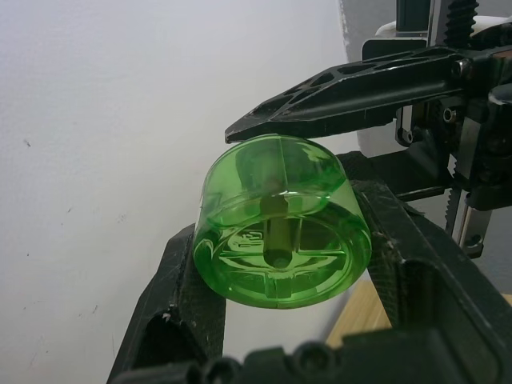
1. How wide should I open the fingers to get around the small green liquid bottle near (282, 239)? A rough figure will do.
4 cm
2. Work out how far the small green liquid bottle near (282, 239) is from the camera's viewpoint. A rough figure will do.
7 cm
